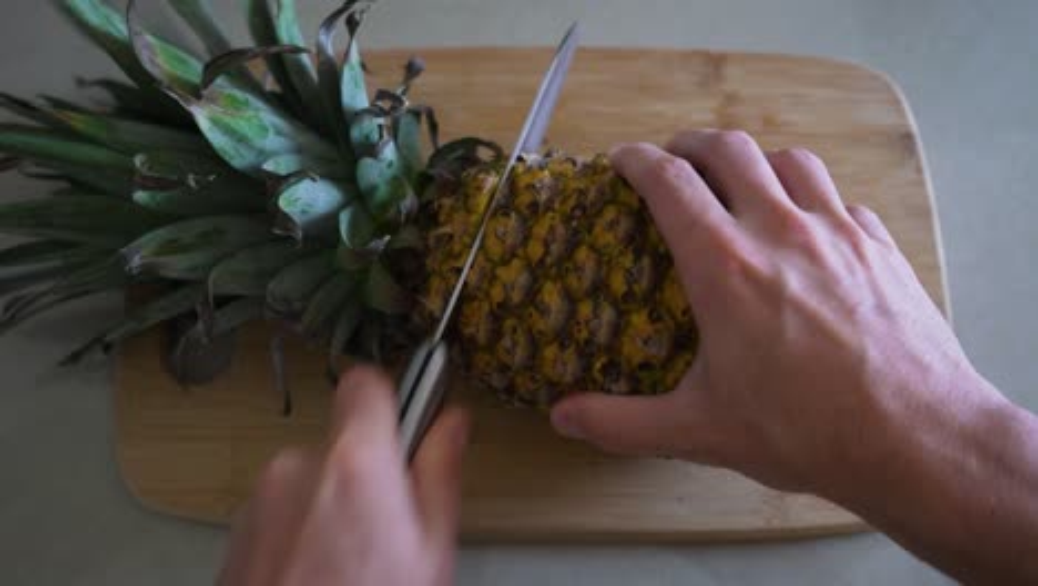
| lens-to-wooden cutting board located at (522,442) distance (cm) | 77 |
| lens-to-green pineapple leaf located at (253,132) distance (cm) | 65 |
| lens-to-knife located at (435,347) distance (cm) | 65 |
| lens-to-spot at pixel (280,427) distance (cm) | 78 |
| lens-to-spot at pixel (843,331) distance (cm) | 62 |
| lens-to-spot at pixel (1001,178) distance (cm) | 87 |
